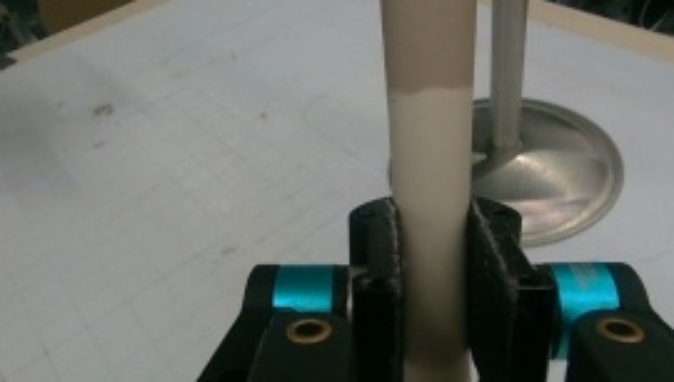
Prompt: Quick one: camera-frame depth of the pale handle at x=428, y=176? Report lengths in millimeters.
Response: About 91 millimeters

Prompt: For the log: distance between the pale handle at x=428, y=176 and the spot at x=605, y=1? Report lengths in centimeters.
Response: About 179.6 centimeters

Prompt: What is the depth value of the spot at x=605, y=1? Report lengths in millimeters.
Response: About 1601 millimeters

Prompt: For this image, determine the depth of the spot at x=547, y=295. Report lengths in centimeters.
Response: About 7.2 centimeters

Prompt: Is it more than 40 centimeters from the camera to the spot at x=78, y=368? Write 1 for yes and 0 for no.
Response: 0

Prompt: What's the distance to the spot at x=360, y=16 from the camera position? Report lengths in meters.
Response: About 0.553 meters

